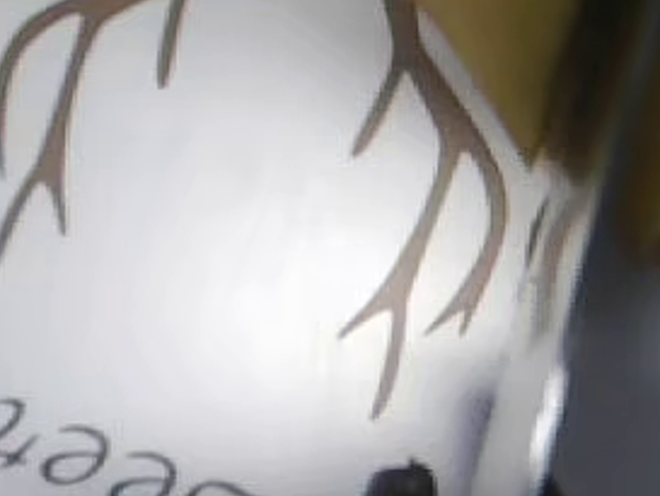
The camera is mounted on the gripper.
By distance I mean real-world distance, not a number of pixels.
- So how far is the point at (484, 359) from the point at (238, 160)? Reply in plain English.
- distance from the point at (484, 359) to the point at (238, 160) is roughly 1.7 inches
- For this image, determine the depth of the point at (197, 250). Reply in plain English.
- The point at (197, 250) sits 6.4 inches from the camera.
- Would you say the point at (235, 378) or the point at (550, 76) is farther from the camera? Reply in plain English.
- Between the point at (235, 378) and the point at (550, 76), the object deeper in the scene is the point at (235, 378).
